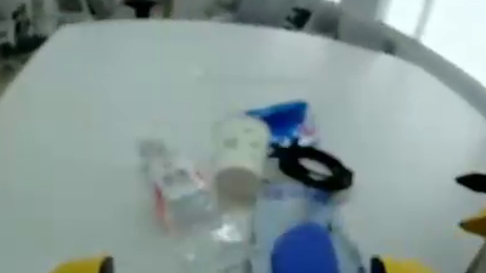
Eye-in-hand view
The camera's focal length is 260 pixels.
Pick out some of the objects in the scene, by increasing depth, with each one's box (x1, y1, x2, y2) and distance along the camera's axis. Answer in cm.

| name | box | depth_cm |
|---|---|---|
| white paper cup | [214, 115, 271, 204] | 29.6 |
| black tape roll | [272, 144, 354, 193] | 35.8 |
| blue white plastic packet | [245, 101, 318, 147] | 41.9 |

